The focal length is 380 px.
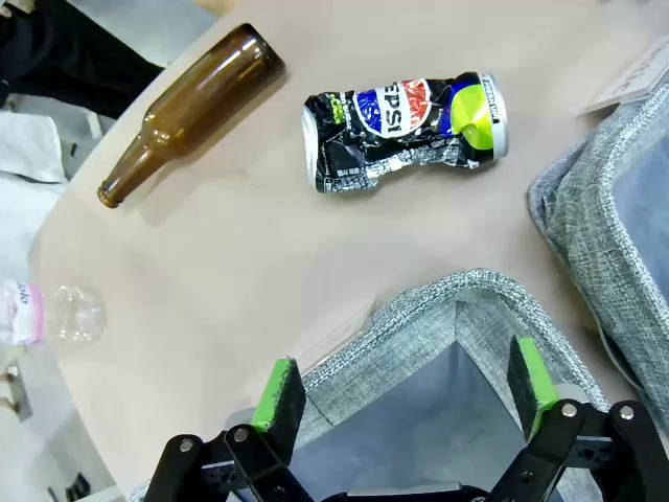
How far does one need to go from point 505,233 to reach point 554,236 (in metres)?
0.04

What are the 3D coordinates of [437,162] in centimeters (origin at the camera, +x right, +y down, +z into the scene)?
(6.2, -5.7, 21.8)

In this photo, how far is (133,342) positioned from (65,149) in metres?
0.46

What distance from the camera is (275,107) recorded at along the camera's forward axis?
0.931 feet

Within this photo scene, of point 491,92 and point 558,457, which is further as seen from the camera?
point 491,92

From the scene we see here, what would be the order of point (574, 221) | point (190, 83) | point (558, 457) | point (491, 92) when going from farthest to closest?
point (190, 83) → point (491, 92) → point (574, 221) → point (558, 457)

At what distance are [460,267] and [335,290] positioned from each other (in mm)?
84

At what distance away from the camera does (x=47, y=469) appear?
0.38 meters

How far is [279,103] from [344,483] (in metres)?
0.29

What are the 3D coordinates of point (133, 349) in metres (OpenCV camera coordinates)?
(-0.183, 0.085, 0.305)

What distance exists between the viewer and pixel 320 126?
8.69 inches

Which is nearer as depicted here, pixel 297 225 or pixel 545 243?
pixel 545 243

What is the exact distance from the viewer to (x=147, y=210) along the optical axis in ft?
1.02

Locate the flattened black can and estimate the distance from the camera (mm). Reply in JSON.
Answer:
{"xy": [402, 132], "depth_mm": 213}

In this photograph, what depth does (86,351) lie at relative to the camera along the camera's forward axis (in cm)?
32.6

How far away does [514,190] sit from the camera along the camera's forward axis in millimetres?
226

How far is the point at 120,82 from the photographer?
91.1cm

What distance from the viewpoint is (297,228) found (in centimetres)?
26.8

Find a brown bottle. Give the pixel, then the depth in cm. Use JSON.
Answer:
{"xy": [193, 110], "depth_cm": 25.8}
